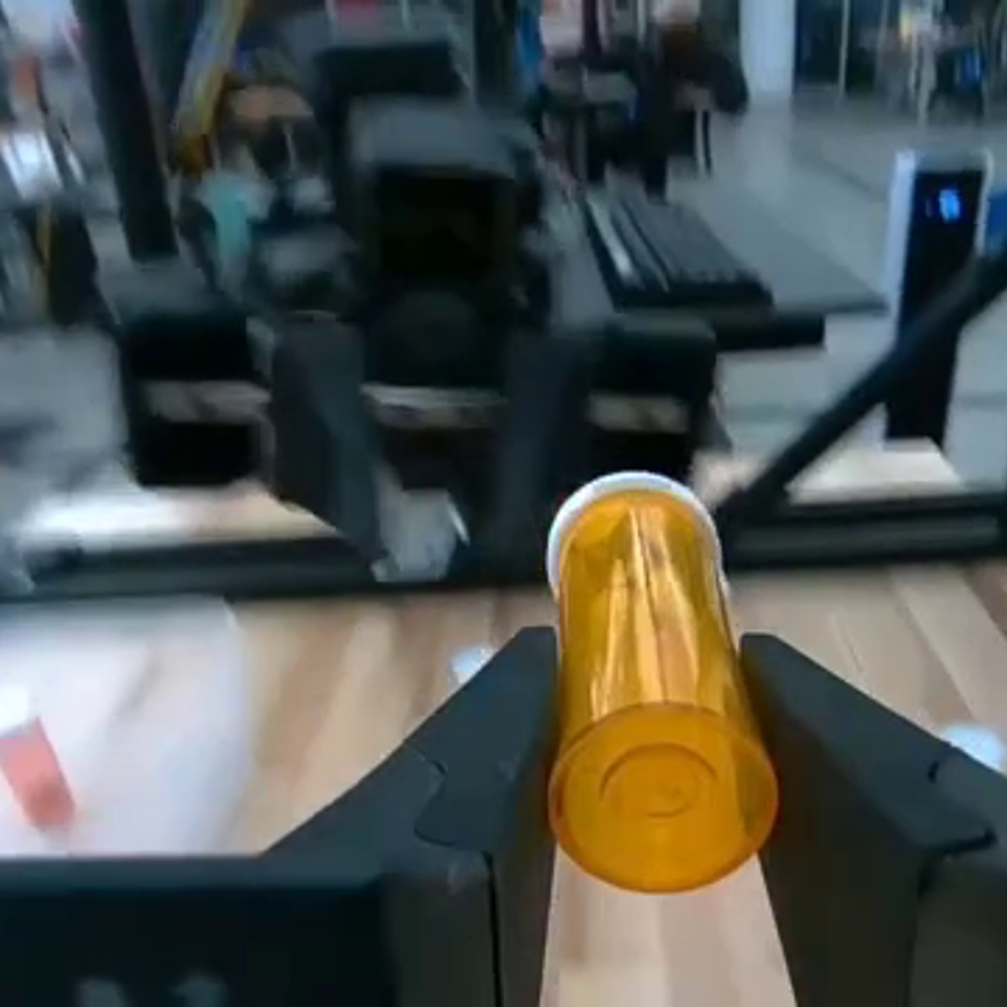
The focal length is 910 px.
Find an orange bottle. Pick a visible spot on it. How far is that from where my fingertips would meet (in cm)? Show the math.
Where the fingertips would meet: at (651, 670), depth ≈ 11.0 cm
Orange bottle: at (661, 787), depth ≈ 8.4 cm
Forward = object depth - fingertip depth = 8.4 - 11.0 = -2.6 cm
Right of the fingertips ≈ -0.1 cm
Down from the fingertips ≈ 0.7 cm
Straight-line distance = sqrt(forward^2 + right^2 + down^2) = sqrt((-2.6)^2 + (-0.1)^2 + 0.7^2) = 2.7 cm
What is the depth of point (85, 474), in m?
2.737
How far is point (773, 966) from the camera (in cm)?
36.1
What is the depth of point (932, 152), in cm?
156.4
